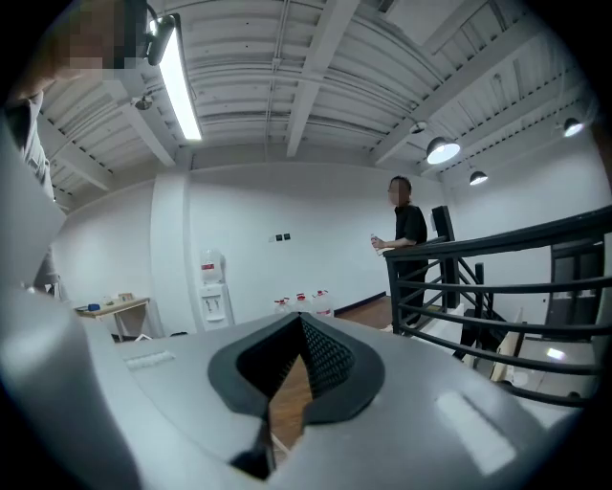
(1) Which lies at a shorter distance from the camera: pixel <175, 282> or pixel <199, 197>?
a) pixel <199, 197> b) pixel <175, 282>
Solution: b
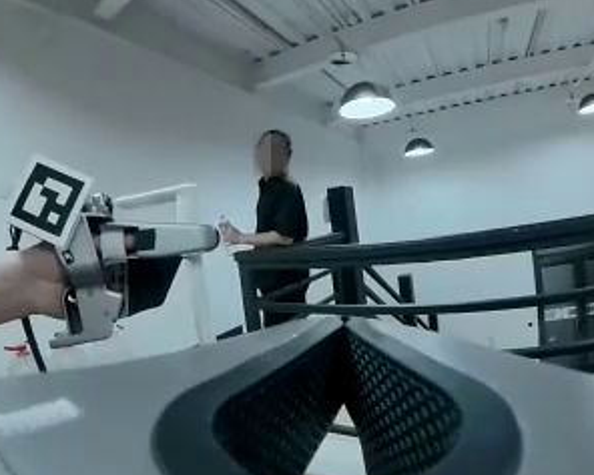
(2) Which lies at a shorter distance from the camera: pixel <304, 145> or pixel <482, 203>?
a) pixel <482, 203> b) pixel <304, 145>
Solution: b
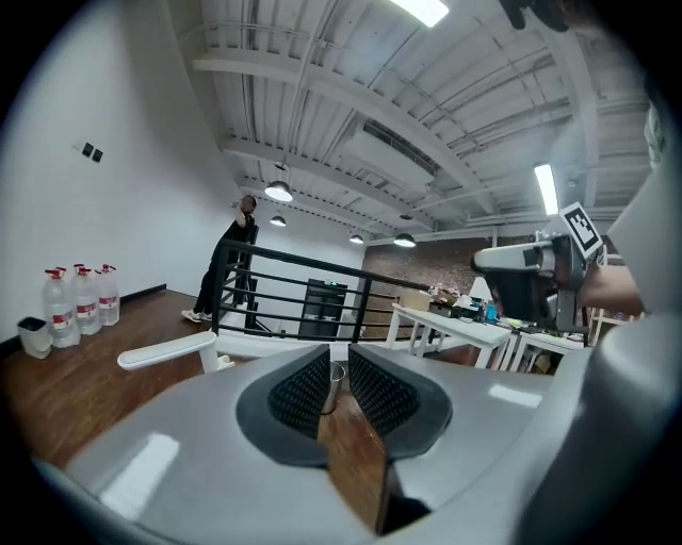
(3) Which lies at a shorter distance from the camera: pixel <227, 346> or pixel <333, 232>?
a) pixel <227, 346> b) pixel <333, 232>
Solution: a
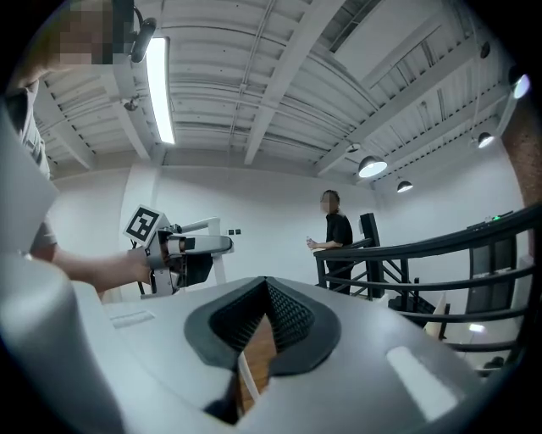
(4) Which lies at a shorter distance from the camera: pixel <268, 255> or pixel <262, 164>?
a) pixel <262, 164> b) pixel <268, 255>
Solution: b
